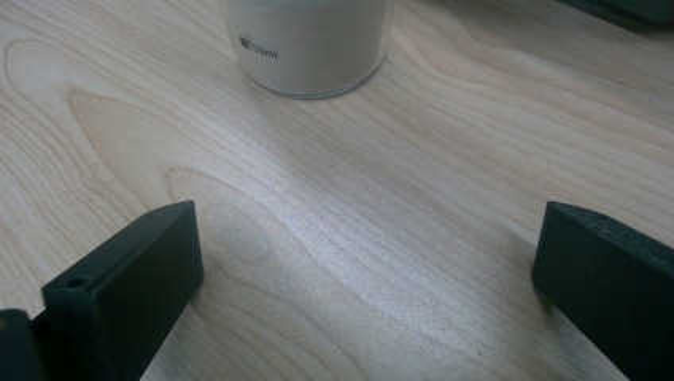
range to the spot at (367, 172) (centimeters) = 10.2
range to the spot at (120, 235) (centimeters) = 6.4
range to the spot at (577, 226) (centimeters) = 6.8
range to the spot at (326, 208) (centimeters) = 9.6
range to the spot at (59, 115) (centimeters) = 11.5
